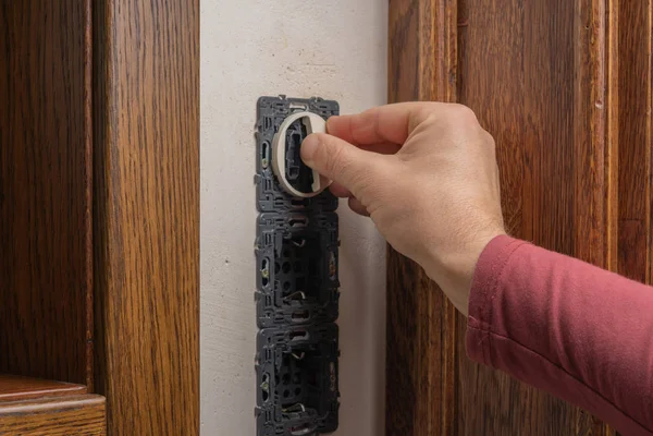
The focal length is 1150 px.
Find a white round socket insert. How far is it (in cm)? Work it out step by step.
Location: (281, 154)
Endpoints: (297, 112), (297, 196)
Size in pixels = 196 − 112 = 84 px
True size ≈ 5.1 cm
Distance = focal length × true size / size in pixels = 1150 × 5.1 / 84 = 69.8 cm
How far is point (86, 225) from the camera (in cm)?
62.3
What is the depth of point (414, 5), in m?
0.71
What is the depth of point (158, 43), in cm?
63.2
